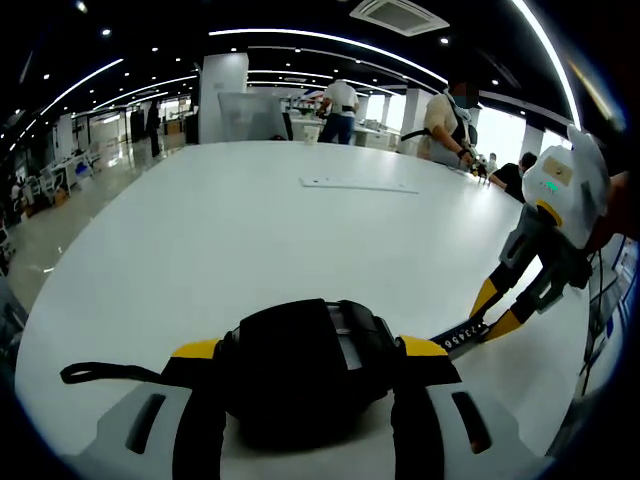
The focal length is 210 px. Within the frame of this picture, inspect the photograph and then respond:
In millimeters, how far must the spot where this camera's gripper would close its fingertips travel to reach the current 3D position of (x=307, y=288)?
97

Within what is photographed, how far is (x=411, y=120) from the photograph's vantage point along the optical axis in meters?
4.410

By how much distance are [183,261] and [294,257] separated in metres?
0.142

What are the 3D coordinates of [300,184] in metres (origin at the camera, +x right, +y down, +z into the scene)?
(-0.028, -0.124, 0.448)

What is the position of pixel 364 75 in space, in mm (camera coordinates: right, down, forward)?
(1464, -4731, 4507)

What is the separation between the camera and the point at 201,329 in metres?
0.159

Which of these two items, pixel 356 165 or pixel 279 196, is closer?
pixel 279 196

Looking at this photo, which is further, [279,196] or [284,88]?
[284,88]

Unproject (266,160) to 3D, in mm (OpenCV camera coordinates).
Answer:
(-146, -252, 614)

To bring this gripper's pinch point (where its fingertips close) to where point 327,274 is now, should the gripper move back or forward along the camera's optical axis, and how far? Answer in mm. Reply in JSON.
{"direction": "forward", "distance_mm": 115}

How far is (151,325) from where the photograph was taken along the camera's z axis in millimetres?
148

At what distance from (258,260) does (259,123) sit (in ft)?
4.013

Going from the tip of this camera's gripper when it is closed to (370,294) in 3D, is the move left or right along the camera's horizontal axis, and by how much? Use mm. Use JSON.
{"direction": "right", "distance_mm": 56}

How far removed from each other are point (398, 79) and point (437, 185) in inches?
231.97

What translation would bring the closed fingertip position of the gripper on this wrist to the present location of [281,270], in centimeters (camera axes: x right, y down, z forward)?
(-3.9, -2.6, 11.5)

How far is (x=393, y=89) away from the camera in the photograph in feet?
15.712

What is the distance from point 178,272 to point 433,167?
1046 mm

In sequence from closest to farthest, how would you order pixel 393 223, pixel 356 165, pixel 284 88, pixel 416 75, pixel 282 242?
1. pixel 282 242
2. pixel 393 223
3. pixel 356 165
4. pixel 416 75
5. pixel 284 88

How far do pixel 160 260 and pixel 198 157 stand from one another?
60.9cm

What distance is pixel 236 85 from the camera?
293.6 centimetres

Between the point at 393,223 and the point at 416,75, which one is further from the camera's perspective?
the point at 416,75

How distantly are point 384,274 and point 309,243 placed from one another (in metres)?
0.104

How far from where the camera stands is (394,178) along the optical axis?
0.566m

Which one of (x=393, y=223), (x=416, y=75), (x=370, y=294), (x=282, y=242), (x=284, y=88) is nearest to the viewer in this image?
(x=370, y=294)

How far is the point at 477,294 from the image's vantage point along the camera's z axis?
0.207 meters

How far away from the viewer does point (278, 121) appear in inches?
47.14

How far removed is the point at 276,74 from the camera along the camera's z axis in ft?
15.615
